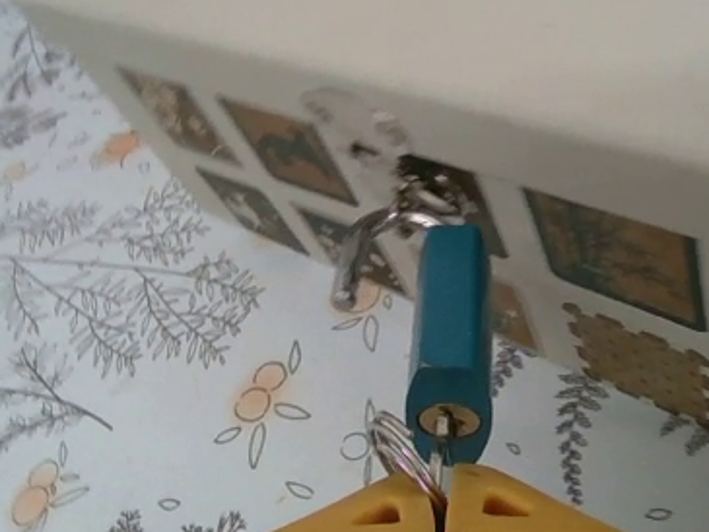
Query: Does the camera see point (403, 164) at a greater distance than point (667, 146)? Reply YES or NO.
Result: YES
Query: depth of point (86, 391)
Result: Approx. 21.7 centimeters
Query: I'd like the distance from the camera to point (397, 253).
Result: Approx. 17.0 centimeters
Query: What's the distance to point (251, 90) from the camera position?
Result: Approx. 14.1 centimeters
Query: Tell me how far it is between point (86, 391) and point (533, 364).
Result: Approx. 12.3 centimeters
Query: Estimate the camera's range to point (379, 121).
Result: Approx. 12.0 centimeters
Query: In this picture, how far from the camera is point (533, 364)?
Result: Approx. 16.6 centimeters
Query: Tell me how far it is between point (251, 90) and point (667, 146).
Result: Approx. 8.2 centimeters
